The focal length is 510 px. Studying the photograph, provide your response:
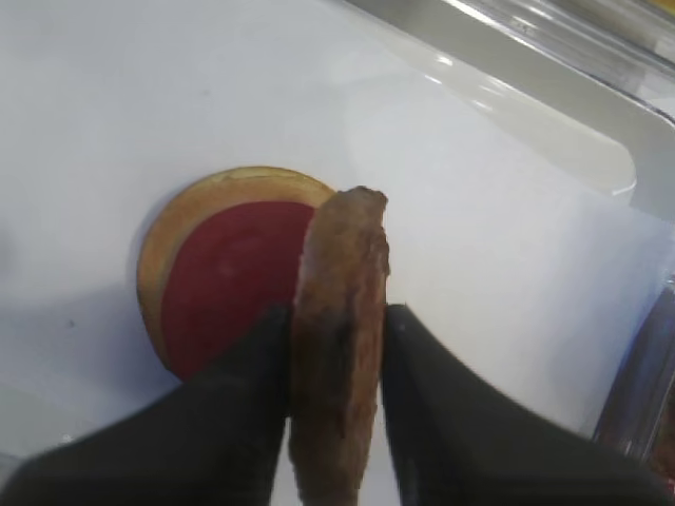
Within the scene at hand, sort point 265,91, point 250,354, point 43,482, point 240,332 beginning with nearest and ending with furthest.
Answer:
point 43,482 < point 250,354 < point 240,332 < point 265,91

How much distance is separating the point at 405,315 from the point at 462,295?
134 millimetres

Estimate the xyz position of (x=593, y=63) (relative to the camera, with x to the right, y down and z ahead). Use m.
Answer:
(0.109, -0.075, 0.224)

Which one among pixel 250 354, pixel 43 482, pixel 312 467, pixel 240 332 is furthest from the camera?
pixel 240 332

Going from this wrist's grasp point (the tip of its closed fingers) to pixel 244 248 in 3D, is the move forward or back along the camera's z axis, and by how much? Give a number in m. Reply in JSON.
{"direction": "forward", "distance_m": 0.072}

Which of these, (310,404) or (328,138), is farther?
(328,138)

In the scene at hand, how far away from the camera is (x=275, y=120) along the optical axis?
219mm

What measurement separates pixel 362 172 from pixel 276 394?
141mm

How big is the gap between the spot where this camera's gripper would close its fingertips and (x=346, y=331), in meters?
0.02

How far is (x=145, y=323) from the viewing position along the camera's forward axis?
196 mm

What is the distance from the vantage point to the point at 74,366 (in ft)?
0.68

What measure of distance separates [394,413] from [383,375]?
0.048ft

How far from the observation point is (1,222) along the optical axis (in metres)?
0.20

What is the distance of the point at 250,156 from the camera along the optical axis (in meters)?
0.22

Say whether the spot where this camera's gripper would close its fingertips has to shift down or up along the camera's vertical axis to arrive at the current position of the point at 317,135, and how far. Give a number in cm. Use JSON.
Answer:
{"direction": "up", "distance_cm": 6.9}

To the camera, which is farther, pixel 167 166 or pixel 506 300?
pixel 506 300

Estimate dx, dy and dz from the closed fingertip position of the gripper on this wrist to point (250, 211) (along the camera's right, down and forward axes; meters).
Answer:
(-0.034, -0.035, 0.073)

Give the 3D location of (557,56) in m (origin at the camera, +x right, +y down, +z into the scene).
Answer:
(0.093, -0.078, 0.223)

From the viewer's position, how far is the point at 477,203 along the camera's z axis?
0.24m

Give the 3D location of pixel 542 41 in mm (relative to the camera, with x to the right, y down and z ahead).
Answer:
(85, -83, 219)

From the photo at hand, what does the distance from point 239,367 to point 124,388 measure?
150 mm

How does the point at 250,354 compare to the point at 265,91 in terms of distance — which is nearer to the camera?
the point at 250,354

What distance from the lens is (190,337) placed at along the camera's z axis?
192mm

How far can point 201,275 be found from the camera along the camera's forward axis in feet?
0.63

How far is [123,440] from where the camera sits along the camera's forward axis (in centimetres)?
6.2

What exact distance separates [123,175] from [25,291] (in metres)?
0.06

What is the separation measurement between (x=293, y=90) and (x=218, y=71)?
0.03 metres
